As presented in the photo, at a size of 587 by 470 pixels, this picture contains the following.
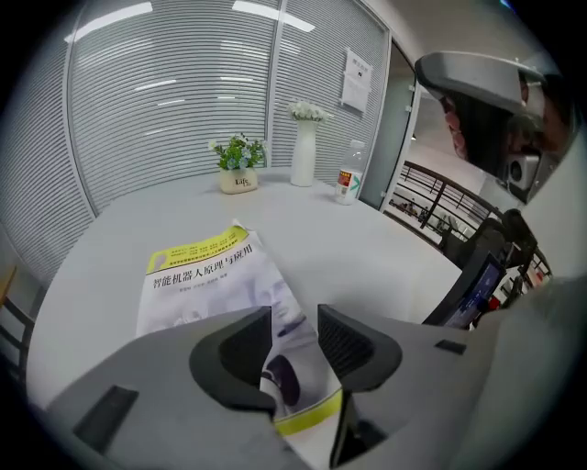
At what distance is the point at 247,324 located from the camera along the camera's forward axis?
0.07 meters

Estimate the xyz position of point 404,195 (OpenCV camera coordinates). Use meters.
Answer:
(1.985, -0.738, 2.069)

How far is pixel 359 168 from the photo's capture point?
35.6 centimetres

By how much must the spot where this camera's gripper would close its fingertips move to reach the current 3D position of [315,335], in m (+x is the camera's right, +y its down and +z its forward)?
(0.012, 0.044, 0.008)

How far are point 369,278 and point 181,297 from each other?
0.840 ft

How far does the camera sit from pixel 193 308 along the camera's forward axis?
0.13m

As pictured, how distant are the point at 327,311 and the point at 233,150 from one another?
44.7 cm

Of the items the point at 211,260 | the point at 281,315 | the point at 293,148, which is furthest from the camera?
the point at 293,148

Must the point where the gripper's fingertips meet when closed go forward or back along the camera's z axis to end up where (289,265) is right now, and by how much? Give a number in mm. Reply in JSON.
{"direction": "forward", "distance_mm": 89}

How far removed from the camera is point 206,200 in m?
0.37

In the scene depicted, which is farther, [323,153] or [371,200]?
[371,200]

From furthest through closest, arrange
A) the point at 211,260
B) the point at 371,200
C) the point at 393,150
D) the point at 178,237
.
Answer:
1. the point at 371,200
2. the point at 393,150
3. the point at 178,237
4. the point at 211,260

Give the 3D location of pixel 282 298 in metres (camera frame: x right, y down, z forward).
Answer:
(-0.014, 0.072, 0.149)

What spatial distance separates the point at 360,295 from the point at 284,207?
0.28 metres

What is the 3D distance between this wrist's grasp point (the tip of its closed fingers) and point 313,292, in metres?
0.06

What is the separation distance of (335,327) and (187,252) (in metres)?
0.23

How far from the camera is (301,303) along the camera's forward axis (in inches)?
5.92

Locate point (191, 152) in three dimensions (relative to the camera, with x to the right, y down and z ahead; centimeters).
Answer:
(-53.6, -43.2, 55.8)

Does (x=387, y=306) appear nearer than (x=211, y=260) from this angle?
Yes

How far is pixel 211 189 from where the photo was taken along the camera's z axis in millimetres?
450

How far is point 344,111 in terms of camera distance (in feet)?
2.76

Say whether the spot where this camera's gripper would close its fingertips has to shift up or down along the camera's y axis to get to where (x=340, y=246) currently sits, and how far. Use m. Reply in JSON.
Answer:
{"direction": "up", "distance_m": 0.034}

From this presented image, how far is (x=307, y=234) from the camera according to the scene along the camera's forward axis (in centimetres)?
26.8

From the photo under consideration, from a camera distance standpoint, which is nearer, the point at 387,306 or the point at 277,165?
the point at 387,306

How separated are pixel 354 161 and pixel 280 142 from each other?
0.63 meters

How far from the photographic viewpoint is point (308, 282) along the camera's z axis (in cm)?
17.9

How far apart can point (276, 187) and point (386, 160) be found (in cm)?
215.3
